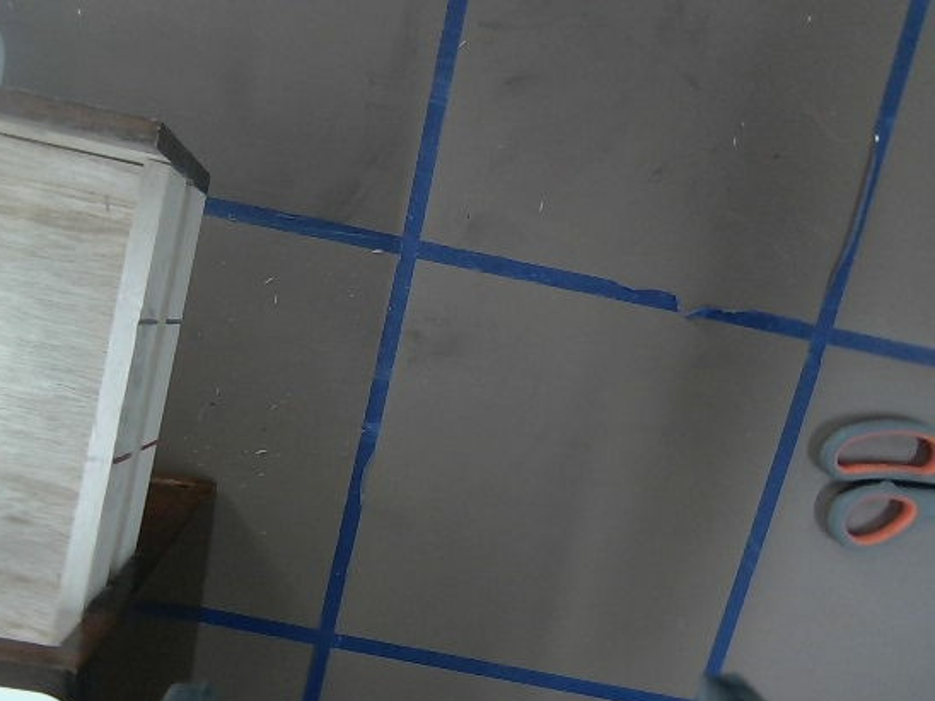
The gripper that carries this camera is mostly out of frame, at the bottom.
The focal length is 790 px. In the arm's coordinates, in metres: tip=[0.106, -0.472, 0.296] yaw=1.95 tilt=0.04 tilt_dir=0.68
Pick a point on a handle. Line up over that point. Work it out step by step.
Handle: at (888, 434)
Where the gripper would land: (411, 439)
Gap right in the picture ≈ 0.279 m
Gap up in the picture ≈ -0.005 m
Picture right, in the arm's axes = (cos(yaw), sin(yaw)) = (cos(1.95), sin(1.95)) = (-0.370, 0.929)
Picture up, in the arm's axes = (-sin(yaw), cos(yaw)) = (-0.929, -0.370)
Move = gap right * picture right + gap up * picture up = 0.279 * (-0.370, 0.929) + (-0.005) * (-0.929, -0.370) = (-0.099, 0.261) m
New position = tip + move = (0.106, -0.472) + (-0.099, 0.261) = (0.007, -0.211) m
Distance to move = sqrt((-0.099)^2 + 0.261^2) = 0.279 m
Already lined up (within 0.02 m)? 0.279 >= 0.02, so no
